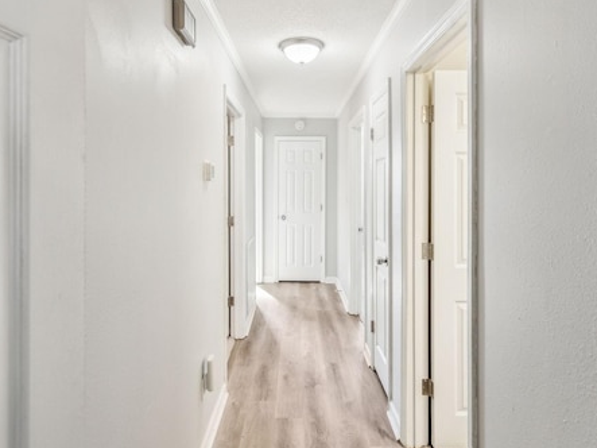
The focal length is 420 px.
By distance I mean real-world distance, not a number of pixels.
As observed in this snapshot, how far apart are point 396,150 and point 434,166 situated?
0.31 metres

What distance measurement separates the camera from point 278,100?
4.87 metres

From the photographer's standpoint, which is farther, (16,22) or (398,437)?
(398,437)

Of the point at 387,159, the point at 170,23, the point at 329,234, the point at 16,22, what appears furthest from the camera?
the point at 329,234

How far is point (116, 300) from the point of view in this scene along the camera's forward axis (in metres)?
1.17

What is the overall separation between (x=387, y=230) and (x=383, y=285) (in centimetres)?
42

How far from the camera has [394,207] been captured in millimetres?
2458

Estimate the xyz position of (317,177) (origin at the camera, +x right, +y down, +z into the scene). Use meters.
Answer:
(0.26, -0.65, 5.79)

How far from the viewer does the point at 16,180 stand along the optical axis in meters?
0.47

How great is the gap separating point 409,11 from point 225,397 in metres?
2.51

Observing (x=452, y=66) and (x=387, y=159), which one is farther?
(x=387, y=159)

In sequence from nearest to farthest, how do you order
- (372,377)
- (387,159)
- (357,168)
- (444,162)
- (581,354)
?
(581,354) < (444,162) < (387,159) < (372,377) < (357,168)

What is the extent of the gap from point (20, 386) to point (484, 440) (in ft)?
4.42

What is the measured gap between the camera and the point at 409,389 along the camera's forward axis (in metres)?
2.24

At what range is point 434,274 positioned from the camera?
2.17 meters

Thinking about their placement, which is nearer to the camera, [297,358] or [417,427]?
[417,427]

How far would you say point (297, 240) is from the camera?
5.86 meters

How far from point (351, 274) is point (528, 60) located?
3.66 metres

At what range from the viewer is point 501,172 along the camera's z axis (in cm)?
121

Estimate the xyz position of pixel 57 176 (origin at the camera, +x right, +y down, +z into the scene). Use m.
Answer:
(-0.31, -0.06, 0.54)

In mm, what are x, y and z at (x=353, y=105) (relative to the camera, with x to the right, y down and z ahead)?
(562, -1205, 4230)

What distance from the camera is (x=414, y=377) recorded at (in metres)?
2.24

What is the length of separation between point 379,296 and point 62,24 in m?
2.70
